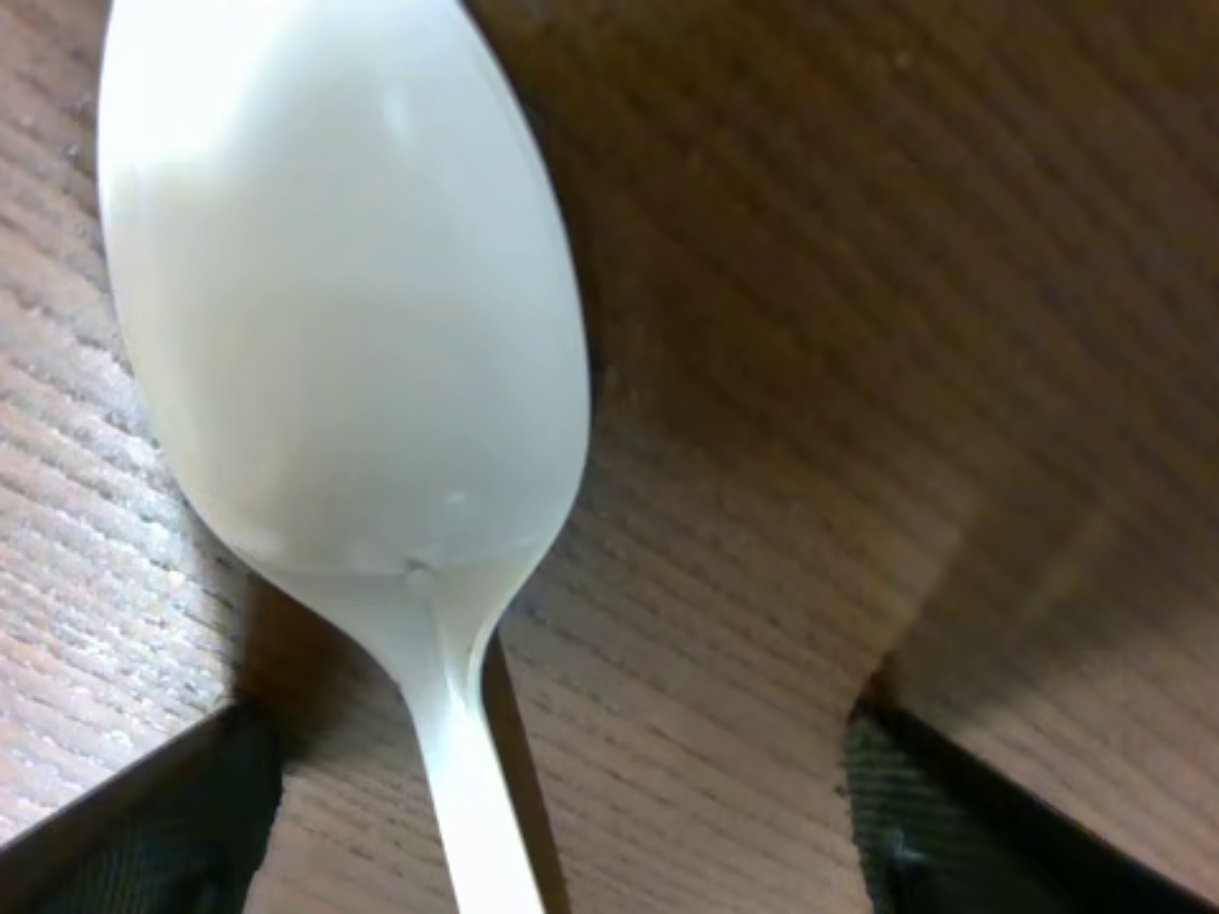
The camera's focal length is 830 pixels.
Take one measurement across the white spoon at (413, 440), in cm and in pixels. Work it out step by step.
Real span ≈ 3.8 cm
Endpoints: (177, 482), (588, 410)
Span in the image = √((588 - 177)² + (482 - 410)²) = 417 px
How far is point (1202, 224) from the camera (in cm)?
6.5
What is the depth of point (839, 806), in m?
0.102
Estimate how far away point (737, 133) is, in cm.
6.2
